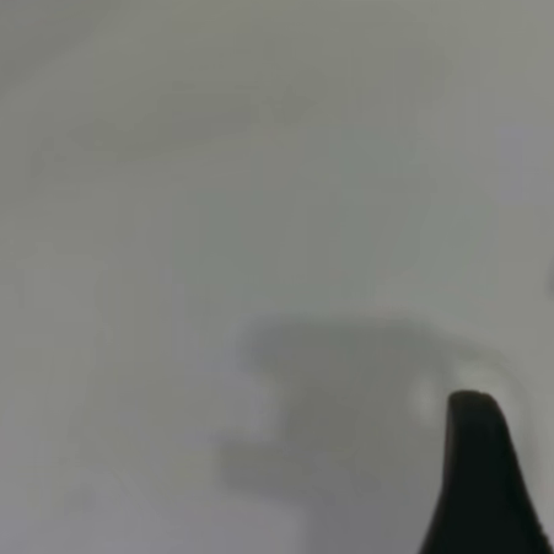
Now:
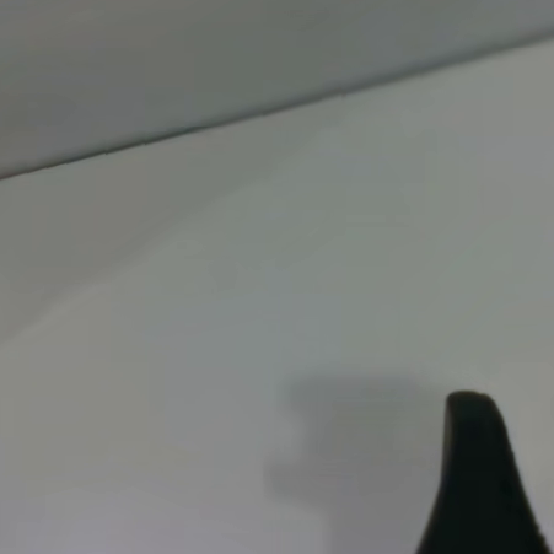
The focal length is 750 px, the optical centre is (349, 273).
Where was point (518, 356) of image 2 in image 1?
[497, 272]
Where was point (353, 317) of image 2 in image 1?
[249, 233]
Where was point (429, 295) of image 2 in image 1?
[360, 193]
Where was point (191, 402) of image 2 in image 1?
[9, 379]
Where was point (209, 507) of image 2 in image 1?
[47, 535]
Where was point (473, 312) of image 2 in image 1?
[426, 213]
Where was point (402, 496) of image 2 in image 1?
[338, 492]
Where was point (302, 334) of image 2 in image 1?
[175, 264]
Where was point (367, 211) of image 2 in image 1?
[261, 75]
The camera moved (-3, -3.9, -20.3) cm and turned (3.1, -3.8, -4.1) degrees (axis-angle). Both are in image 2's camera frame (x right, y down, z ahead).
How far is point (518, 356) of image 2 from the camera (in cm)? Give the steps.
Match in image 1: (497, 272)
Lens distortion: small
With the camera's turn undone = (497, 272) rotated by (-3.1, 3.8, 4.1) degrees = (548, 325)
Parallax in y = 325 - 356 = -31 px
Pixels from centre = 325 - 273 = 52 px
Depth = (focal length * move down - pixels from centre * move ahead) / parallax = (750 * (-3.9) - 52 * (-20.3)) / (-31) = (-2925 - (-1055.6)) / (-31) = -1869.4 / (-31) = 60.3 cm
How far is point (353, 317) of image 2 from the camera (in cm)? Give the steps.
Match in image 1: (249, 233)
Lens distortion: small
With the camera's turn undone = (249, 233) rotated by (-3.1, 3.8, 4.1) degrees = (301, 269)
Parallax in x = 301 - 353 = -52 px
Pixels from centre = 301 - 349 = -48 px
Depth = (focal length * move right - pixels from centre * move ahead) / parallax = (750 * (-3) - (-48) * (-20.3)) / (-52) = (-2250 - 974.4) / (-52) = -3224.4 / (-52) = 62.0 cm
